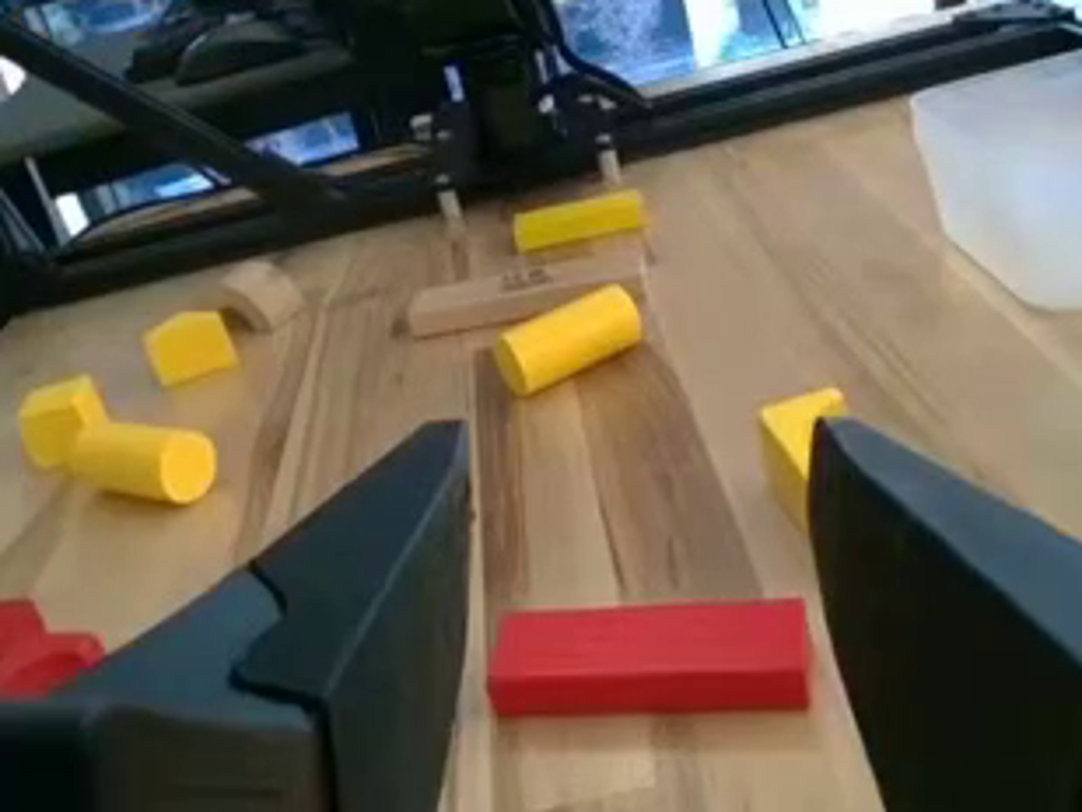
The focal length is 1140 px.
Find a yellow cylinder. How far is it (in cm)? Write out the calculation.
Pixel: (583, 334)
Edge pixels: (501, 370), (635, 309)
Size in the image = √((635 − 501)² + (370 − 309)²) = 147 px
Physical size ≈ 6.5 cm
Distance from the camera = focal length × physical size ÷ size in the image = 1140 × 6.5 ÷ 147 = 50.4 cm
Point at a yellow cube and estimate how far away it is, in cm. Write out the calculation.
Pixel: (61, 407)
Edge pixels: (21, 436), (104, 408)
Size in the image = √((104 − 21)² + (436 − 408)²) = 88 px
Physical size ≈ 4.0 cm
Distance from the camera = focal length × physical size ÷ size in the image = 1140 × 4.0 ÷ 88 = 51.8 cm
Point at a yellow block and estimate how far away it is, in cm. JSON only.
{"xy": [779, 439], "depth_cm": 37.4}
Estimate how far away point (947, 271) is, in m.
0.52
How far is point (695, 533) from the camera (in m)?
0.39
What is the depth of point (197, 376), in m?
0.59
